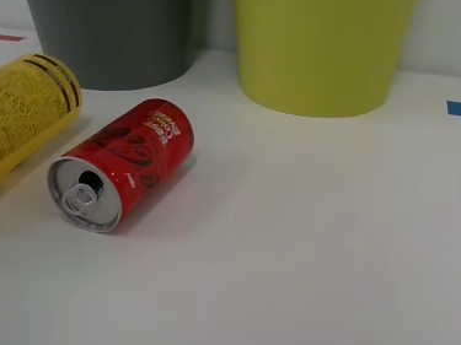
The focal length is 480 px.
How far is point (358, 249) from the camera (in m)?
0.30
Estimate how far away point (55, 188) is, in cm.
30.4
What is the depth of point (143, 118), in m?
0.32
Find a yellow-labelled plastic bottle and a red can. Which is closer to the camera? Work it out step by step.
Yellow-labelled plastic bottle: pixel (10, 123), depth ≈ 32.9 cm
Red can: pixel (122, 161), depth ≈ 29.1 cm
Depths: 29.1 < 32.9
Closer to the camera: red can
